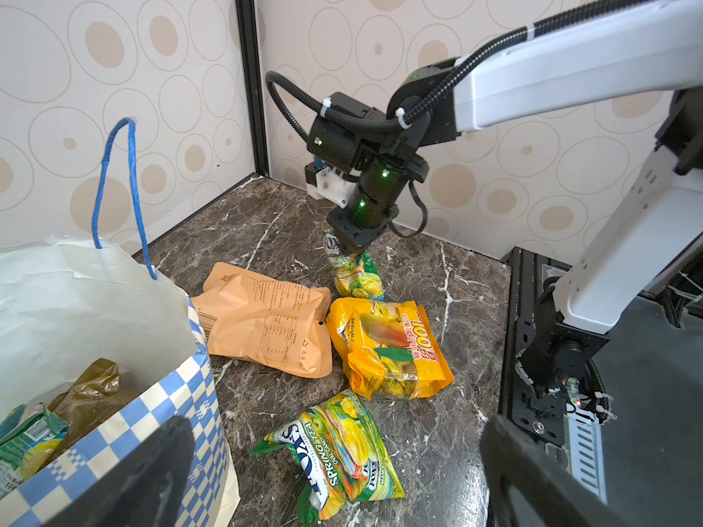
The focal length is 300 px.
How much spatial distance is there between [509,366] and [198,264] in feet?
1.971

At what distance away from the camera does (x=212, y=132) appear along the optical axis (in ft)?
2.315

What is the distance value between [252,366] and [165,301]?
0.216m

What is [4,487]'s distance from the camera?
24.3cm

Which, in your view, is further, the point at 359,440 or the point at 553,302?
the point at 553,302

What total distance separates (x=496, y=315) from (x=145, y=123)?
761 mm

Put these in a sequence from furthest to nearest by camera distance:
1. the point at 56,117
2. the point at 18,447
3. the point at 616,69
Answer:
the point at 56,117
the point at 18,447
the point at 616,69

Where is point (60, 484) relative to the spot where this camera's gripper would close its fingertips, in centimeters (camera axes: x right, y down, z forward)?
(-14.5, 5.6, 5.1)

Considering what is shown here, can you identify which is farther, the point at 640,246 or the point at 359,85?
the point at 359,85

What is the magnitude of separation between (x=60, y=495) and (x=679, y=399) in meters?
0.759

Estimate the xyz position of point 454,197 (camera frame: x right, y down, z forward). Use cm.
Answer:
(24.6, -14.8, 71.9)

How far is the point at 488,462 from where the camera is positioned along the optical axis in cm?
9.3

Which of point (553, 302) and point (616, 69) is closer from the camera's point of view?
point (616, 69)

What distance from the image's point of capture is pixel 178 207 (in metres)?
0.689

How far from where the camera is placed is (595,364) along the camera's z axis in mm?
521

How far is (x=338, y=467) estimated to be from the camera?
1.032ft

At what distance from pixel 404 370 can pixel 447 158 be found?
0.469 metres

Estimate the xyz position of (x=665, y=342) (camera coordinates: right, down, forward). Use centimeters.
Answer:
(57.3, 13.6, 56.7)

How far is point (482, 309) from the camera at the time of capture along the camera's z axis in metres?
0.581

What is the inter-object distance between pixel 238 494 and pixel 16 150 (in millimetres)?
544

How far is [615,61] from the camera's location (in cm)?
23.3

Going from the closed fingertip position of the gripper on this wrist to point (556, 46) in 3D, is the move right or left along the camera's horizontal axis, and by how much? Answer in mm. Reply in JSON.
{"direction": "right", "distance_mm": 164}

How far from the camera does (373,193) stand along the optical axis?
1.185ft

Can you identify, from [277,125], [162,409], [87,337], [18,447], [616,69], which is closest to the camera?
[162,409]

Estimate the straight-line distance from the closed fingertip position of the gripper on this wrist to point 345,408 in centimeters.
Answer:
31.9

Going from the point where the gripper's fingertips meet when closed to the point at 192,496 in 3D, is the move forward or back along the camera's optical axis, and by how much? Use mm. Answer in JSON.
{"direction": "forward", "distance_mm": 135}

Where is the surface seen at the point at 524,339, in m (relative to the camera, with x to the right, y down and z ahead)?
(0.304, 0.126, 0.536)
